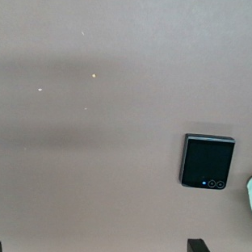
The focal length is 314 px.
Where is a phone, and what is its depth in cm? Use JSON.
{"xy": [208, 162], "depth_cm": 47.3}
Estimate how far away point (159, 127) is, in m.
0.470
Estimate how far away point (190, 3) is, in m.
0.418
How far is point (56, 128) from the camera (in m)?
0.476
